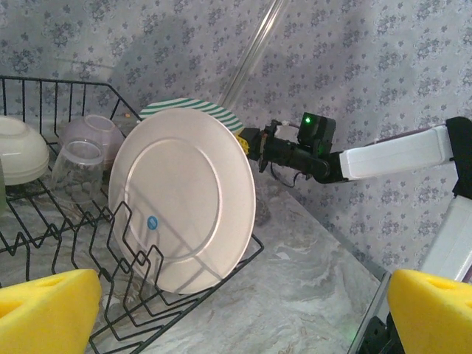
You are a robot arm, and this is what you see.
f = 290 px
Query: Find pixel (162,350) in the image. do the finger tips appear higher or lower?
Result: Higher.
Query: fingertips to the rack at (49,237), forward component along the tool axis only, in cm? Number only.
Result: 25.9
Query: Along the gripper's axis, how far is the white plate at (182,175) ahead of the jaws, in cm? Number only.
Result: 27.8
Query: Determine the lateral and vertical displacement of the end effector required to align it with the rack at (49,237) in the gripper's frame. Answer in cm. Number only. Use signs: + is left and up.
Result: [+27.5, -18.2]
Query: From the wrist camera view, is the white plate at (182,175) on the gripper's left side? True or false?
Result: True.
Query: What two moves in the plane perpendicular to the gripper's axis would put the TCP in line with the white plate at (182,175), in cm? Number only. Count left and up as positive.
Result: [+8.0, -9.1]
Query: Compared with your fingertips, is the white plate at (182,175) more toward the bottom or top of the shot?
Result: Top.
